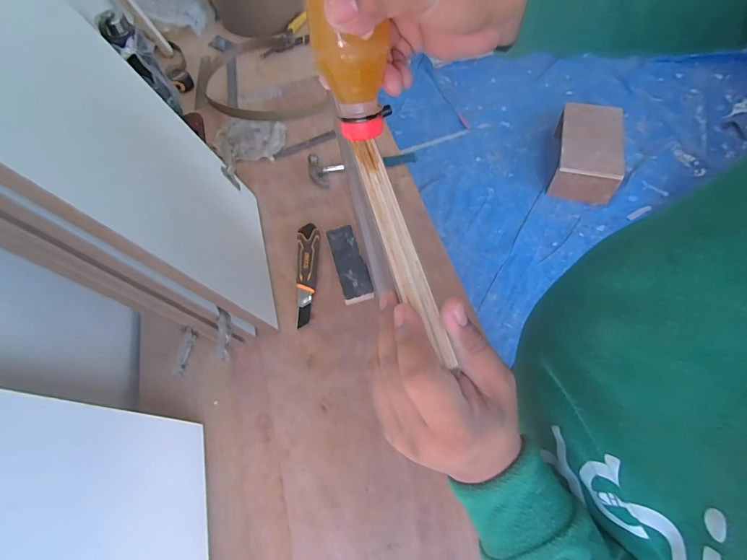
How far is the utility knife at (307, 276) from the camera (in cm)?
80.9
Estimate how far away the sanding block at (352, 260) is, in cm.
80.9
